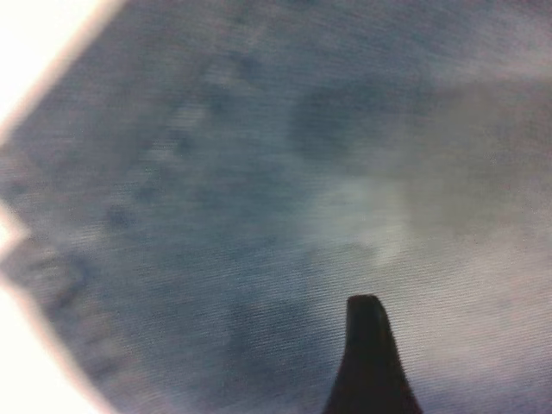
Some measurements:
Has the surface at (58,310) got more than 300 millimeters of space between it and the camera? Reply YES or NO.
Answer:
NO
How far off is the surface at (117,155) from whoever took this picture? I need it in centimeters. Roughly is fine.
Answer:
17 centimeters
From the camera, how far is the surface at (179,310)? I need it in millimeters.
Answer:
169 millimeters
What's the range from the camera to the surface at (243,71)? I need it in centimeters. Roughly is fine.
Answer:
17 centimeters
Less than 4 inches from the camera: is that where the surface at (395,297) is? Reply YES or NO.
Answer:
NO
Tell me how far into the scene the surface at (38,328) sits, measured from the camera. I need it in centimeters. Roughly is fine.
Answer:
17 centimeters
